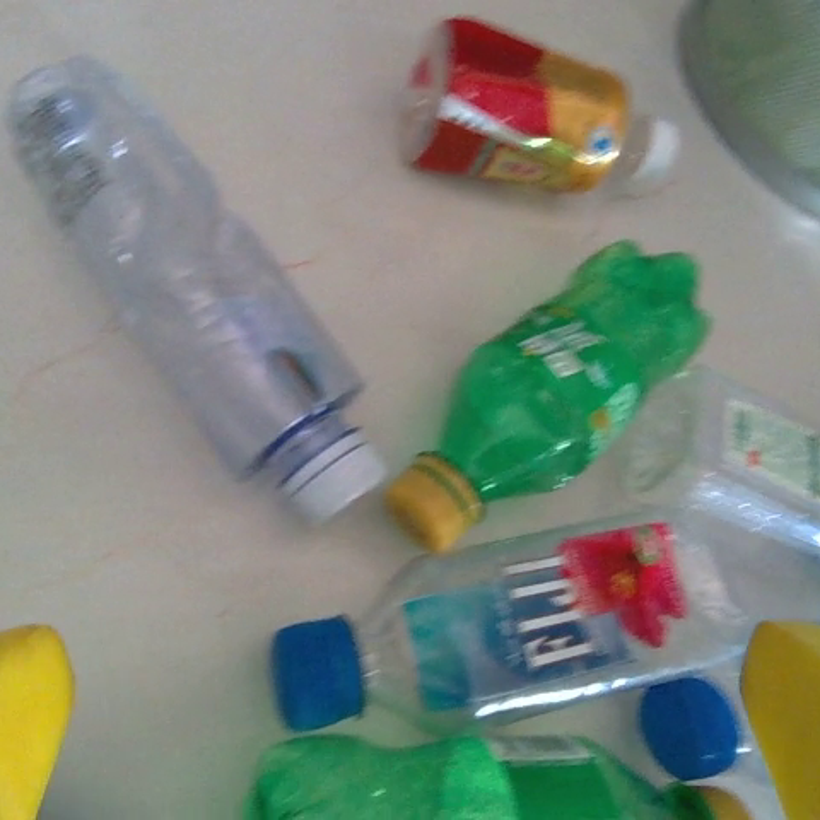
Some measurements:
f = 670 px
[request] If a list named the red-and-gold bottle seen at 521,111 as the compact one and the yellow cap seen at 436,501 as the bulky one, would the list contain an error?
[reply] yes
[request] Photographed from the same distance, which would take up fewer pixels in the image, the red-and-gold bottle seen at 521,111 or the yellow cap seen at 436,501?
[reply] the yellow cap
